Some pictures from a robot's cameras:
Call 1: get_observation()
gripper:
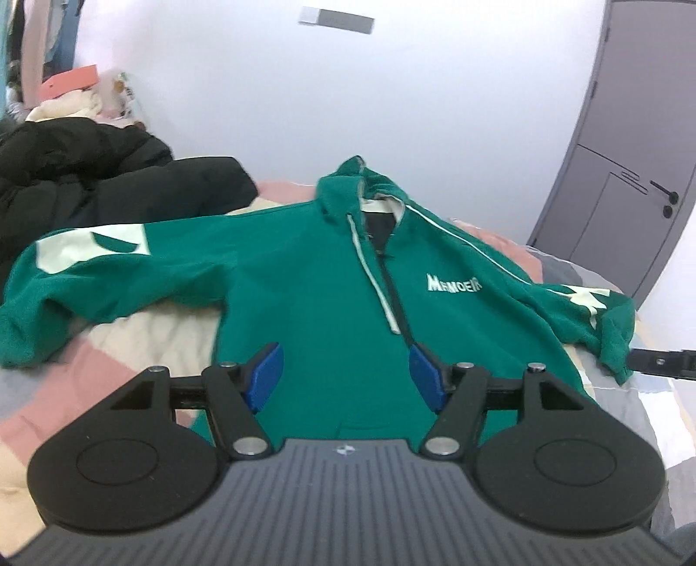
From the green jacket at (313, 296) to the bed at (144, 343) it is 24.6 cm.
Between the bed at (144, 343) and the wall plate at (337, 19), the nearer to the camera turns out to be the bed.
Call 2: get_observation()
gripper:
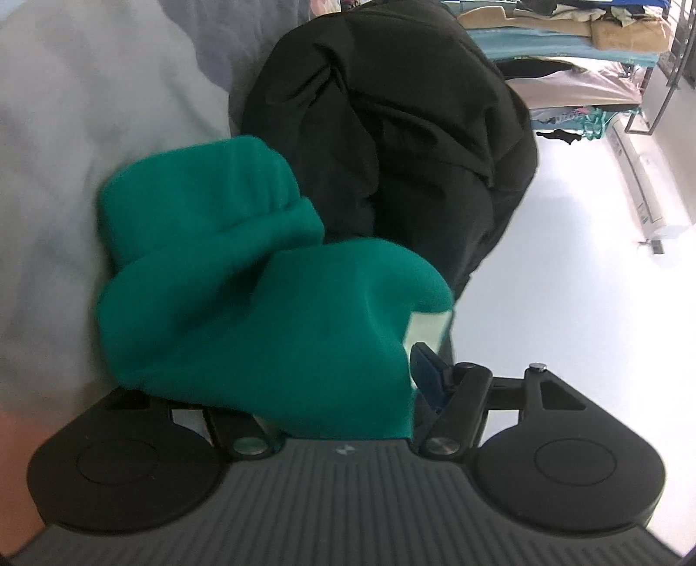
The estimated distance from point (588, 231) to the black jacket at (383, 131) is 176.6 cm.
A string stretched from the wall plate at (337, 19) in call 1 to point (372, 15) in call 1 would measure 16.8 cm.
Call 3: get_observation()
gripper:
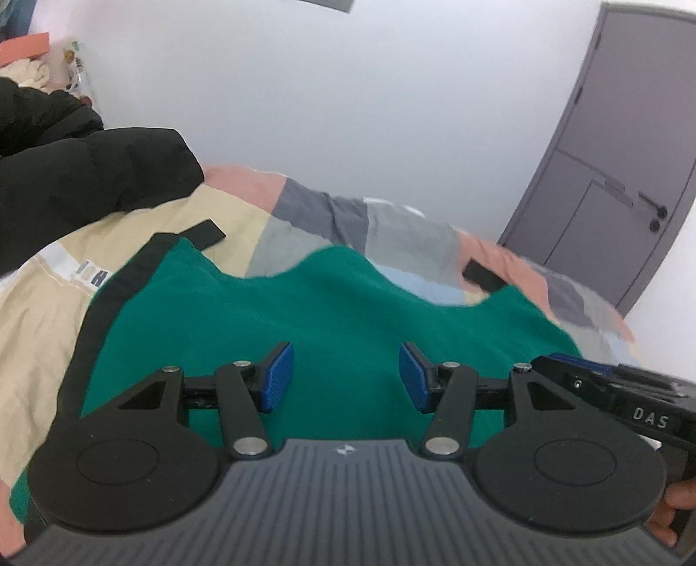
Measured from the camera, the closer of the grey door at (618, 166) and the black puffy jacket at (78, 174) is the black puffy jacket.
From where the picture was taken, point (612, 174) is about 111.0 cm away.
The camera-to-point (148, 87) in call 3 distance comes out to 108.1 cm.
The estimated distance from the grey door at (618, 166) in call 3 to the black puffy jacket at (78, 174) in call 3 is 181.4 cm.
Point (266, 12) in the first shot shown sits 116.4 cm from the camera.
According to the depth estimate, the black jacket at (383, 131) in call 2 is 20.4 cm from the camera.
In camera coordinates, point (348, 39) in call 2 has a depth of 19.2 cm.
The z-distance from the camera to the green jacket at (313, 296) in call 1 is 47.2 cm.
